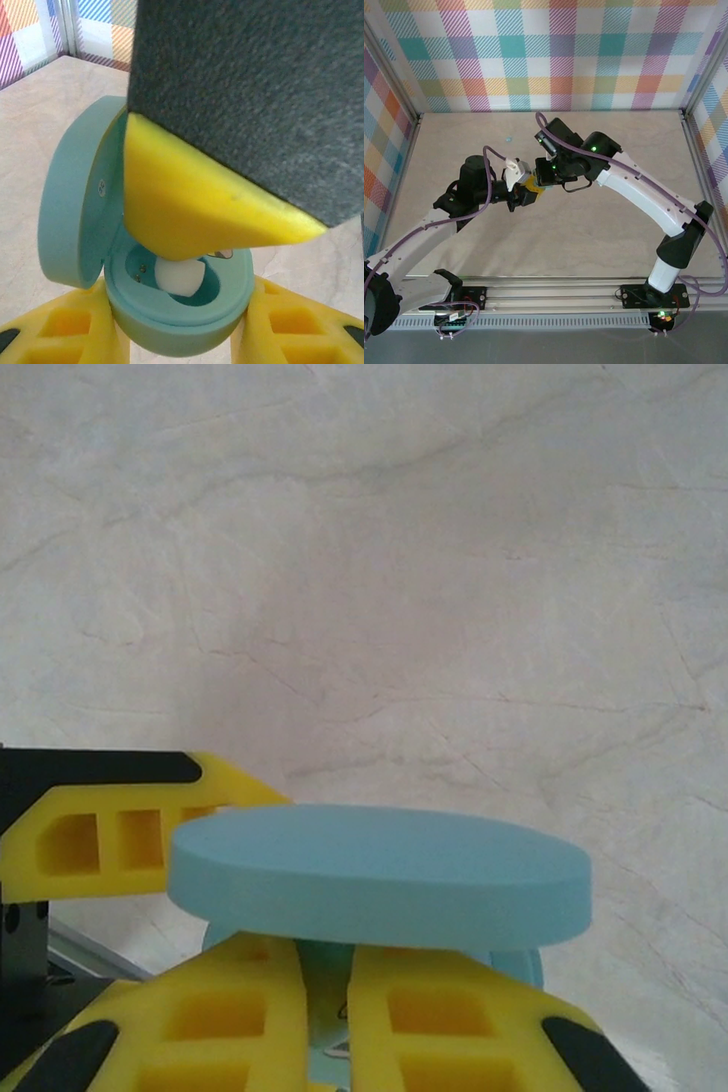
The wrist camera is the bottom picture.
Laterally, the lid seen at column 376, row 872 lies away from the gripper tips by 6 millimeters right.
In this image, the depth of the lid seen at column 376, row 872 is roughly 69 millimeters.
